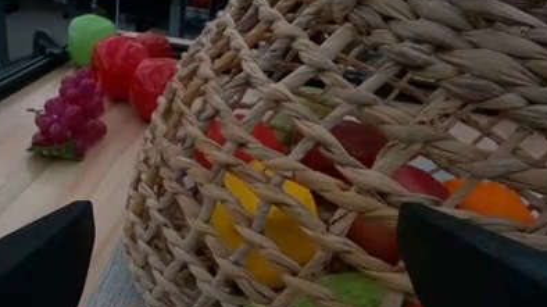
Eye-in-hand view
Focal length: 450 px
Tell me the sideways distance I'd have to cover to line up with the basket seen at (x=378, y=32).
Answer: right: 44 mm
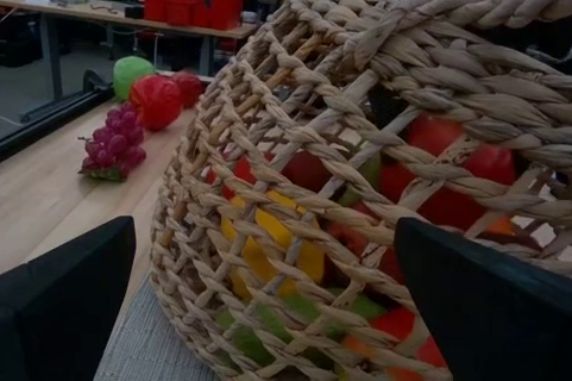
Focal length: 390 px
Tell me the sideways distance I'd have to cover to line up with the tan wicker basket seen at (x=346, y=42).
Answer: right: 34 mm
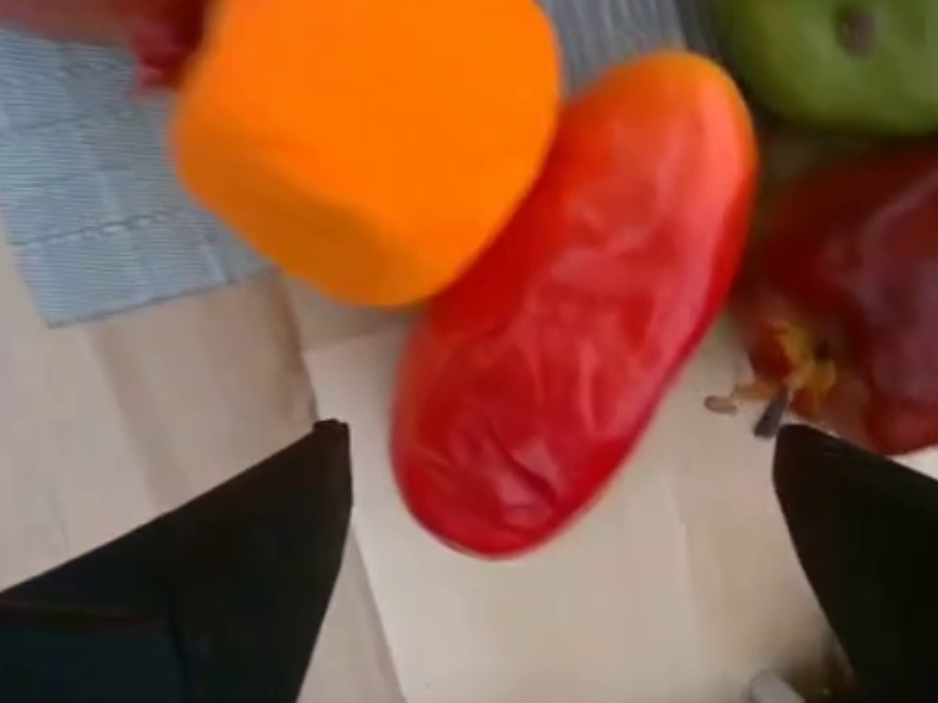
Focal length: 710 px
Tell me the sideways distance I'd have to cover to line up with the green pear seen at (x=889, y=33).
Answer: right: 66 mm
